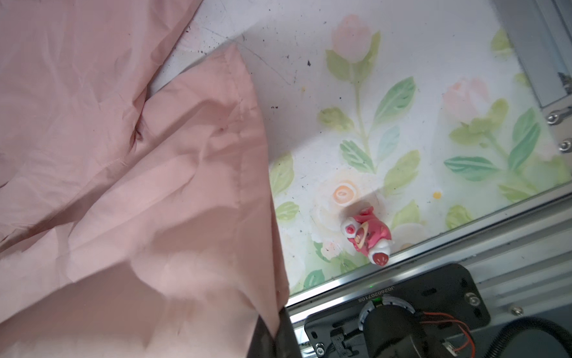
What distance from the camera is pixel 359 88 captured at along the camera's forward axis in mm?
257

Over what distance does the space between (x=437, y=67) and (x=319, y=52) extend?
0.405ft

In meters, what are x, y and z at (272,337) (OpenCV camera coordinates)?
(-0.005, 0.051, 0.071)

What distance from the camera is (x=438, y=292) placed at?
0.249 meters

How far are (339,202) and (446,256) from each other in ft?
0.461

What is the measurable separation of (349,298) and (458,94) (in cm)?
25.0

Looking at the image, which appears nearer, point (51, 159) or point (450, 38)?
point (450, 38)

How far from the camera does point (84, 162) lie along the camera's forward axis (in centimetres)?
29.2

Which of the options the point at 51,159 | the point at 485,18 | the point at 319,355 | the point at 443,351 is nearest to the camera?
the point at 443,351

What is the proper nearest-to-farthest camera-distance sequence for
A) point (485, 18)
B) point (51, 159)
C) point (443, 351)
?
point (443, 351) → point (485, 18) → point (51, 159)

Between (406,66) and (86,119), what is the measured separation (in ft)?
1.344

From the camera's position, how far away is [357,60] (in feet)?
0.836

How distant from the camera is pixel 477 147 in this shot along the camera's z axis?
24.3 centimetres

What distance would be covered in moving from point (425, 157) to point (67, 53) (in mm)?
476

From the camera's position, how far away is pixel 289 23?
0.864 ft

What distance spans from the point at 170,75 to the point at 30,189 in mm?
258

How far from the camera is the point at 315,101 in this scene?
0.868ft

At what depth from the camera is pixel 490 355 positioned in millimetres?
245

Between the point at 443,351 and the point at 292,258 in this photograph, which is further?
the point at 292,258

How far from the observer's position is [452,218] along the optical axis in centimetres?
25.1

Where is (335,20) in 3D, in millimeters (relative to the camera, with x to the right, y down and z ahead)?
(54, -162, 255)

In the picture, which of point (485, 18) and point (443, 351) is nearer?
point (443, 351)

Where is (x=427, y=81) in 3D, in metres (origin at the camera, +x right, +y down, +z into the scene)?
(0.149, -0.096, 0.246)
